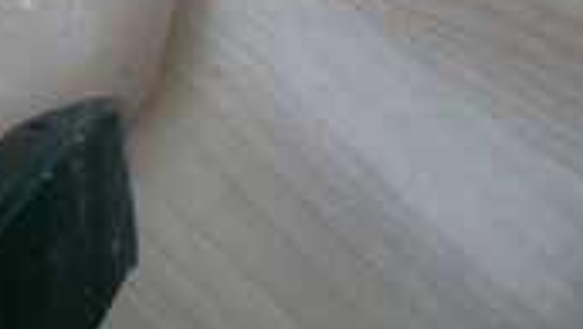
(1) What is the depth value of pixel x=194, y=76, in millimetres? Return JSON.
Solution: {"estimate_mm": 141}
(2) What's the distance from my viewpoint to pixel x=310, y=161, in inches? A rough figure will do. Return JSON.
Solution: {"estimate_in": 5}
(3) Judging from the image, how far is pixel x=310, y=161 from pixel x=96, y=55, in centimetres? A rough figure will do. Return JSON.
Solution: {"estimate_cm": 4}
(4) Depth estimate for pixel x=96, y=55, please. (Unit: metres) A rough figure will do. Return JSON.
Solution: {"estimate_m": 0.12}
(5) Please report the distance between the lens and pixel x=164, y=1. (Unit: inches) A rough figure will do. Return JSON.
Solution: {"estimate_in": 5}
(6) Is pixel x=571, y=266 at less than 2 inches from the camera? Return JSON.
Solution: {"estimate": false}
